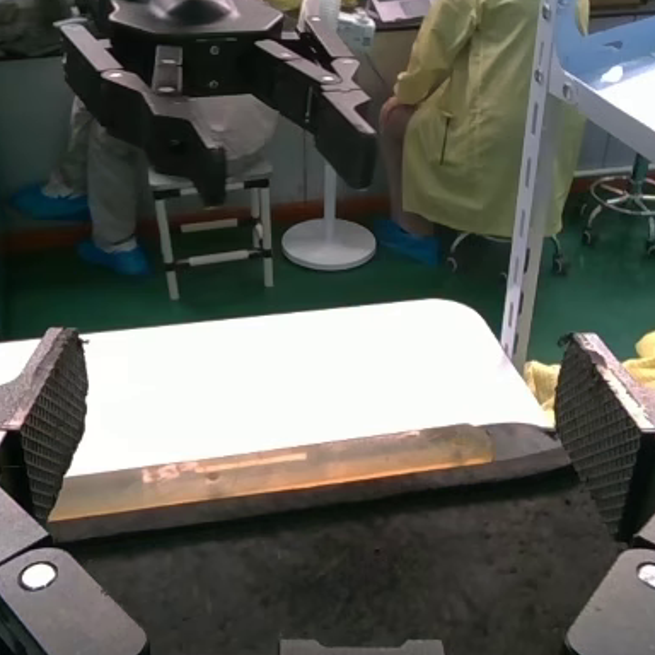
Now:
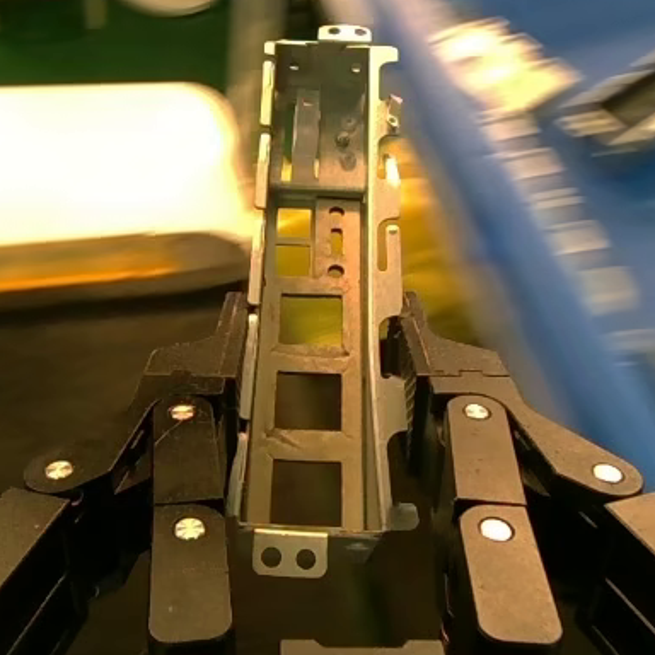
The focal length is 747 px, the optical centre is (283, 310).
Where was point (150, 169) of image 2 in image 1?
[439, 369]
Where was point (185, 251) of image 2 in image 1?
[506, 440]
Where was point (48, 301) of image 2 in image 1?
[385, 492]
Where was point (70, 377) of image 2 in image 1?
[428, 567]
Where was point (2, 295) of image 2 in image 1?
[340, 489]
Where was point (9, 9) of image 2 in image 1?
[186, 279]
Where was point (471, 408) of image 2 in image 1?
on the gripper
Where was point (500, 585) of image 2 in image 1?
on the gripper
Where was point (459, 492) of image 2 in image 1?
on the gripper
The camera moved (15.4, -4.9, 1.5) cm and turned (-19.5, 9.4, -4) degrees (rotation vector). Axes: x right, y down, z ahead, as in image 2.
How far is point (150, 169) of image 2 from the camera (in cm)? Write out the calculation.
Same point in image 1: (439, 369)
Lens distortion: small
Corrected for the turn = (439, 369) rotated by (19.5, -9.4, 4) degrees = (320, 118)
Shift in x = 320 − 150 = 170 px
Pixels from centre = 320 − 283 = 37 px
Depth = (focal length × move right − pixels from centre × move ahead) / shift = (747 × 15.4 − 37 × 1.5) / 170 = (11503.8 − 55.5) / 170 = 11448.3 / 170 = 67.3 cm
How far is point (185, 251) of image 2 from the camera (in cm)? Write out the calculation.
Same point in image 1: (506, 440)
Lens distortion: small
Corrected for the turn = (506, 440) rotated by (19.5, -9.4, 4) degrees = (376, 193)
Shift in x = 376 − 185 = 191 px
Pixels from centre = 376 − 283 = 93 px
Depth = (focal length × move right − pixels from centre × move ahead) / shift = (747 × 15.4 − 93 × 1.5) / 191 = (11503.8 − 139.5) / 191 = 11364.3 / 191 = 59.5 cm
